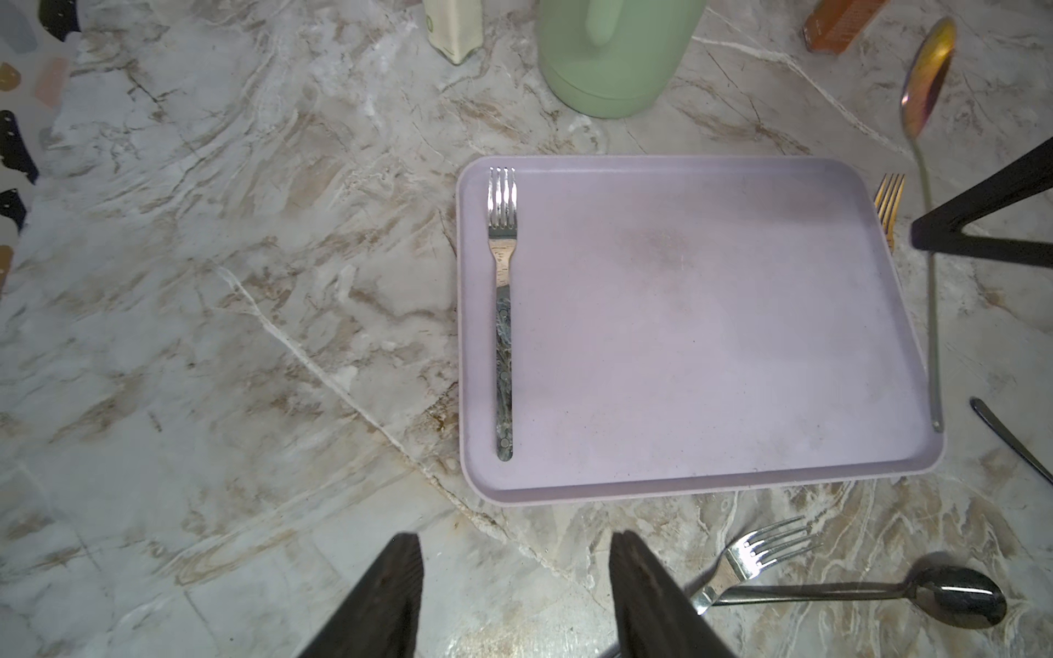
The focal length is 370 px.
Give me the width of the tray, please.
Options: 85.6 inches | 10.8 inches | 21.5 inches | 42.9 inches
10.8 inches
In the real world, how long is the tray?
Options: 7.1 inches | 15.4 inches | 33.3 inches
15.4 inches
Depth of the tray from the viewer?
Options: 11.9 inches | 5.7 inches | 2.7 inches
11.9 inches
